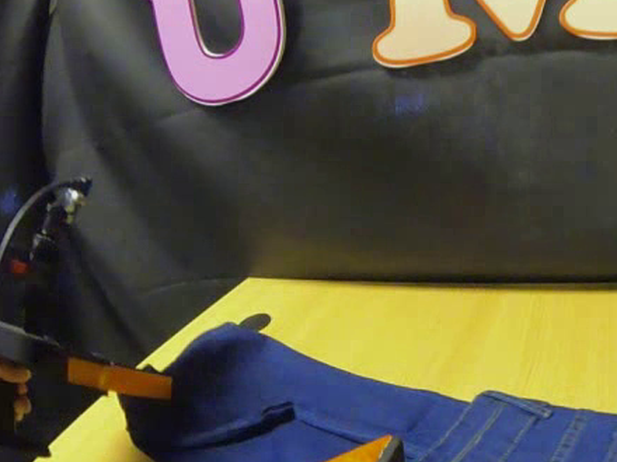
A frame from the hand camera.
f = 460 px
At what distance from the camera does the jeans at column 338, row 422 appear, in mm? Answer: ~435 mm
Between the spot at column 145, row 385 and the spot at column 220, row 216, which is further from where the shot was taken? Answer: The spot at column 220, row 216
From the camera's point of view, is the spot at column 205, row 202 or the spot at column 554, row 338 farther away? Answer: The spot at column 205, row 202
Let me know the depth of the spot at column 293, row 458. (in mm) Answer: ~398 mm
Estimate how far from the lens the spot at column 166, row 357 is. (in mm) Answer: ~677 mm
